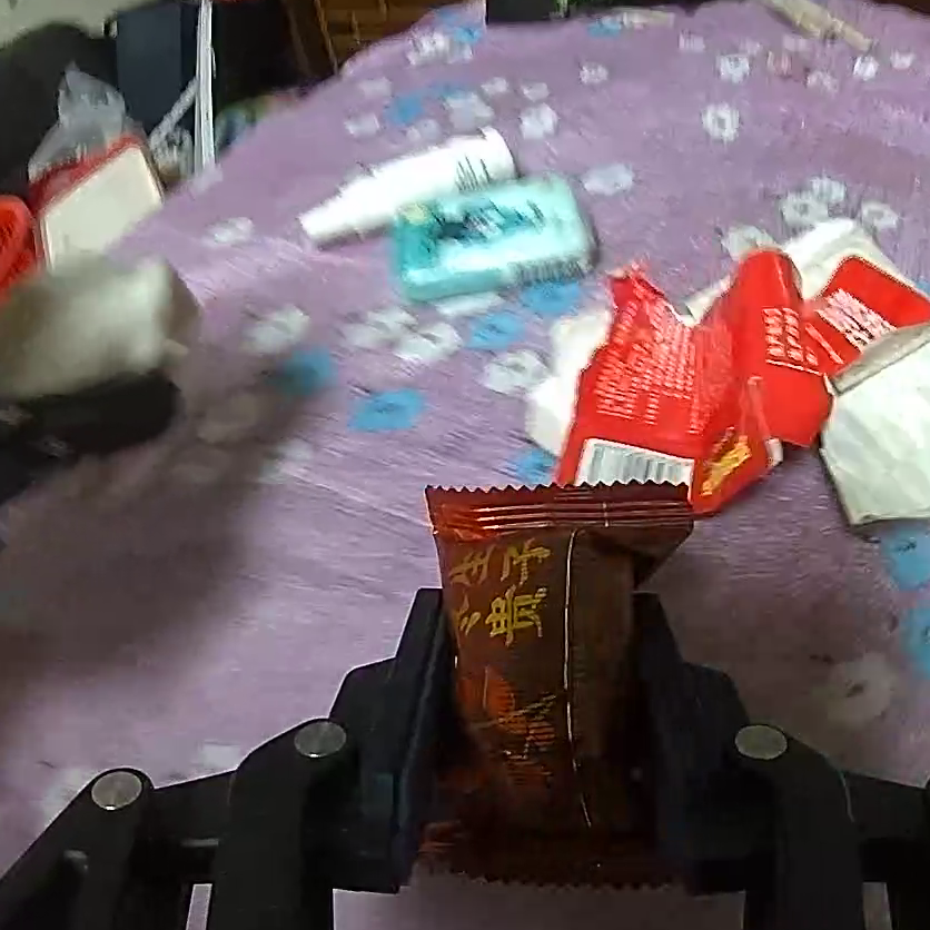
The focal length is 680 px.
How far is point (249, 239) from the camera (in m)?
0.312
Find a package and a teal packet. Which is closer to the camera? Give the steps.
Package: at (545, 787), depth ≈ 9.0 cm
Teal packet: at (508, 235), depth ≈ 24.9 cm
Comparison: 9.0 < 24.9
Closer to the camera: package
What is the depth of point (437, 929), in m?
0.119
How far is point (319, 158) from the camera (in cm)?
36.6
